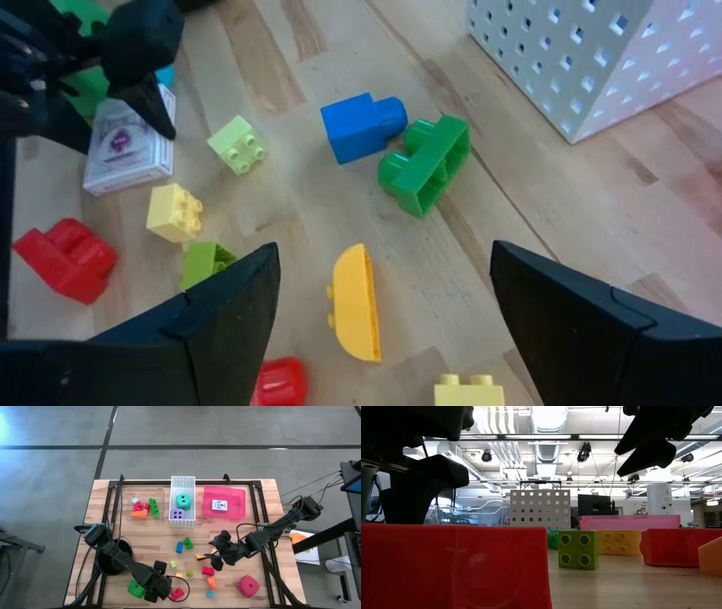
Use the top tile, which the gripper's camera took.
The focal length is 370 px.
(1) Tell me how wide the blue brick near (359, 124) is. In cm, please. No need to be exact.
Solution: 6
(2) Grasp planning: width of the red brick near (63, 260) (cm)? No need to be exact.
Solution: 6
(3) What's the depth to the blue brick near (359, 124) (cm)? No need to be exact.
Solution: 25
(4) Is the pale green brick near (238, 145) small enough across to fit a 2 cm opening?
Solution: no
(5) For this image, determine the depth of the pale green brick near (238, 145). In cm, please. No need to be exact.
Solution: 27
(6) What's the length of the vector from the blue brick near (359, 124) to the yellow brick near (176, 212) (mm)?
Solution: 140
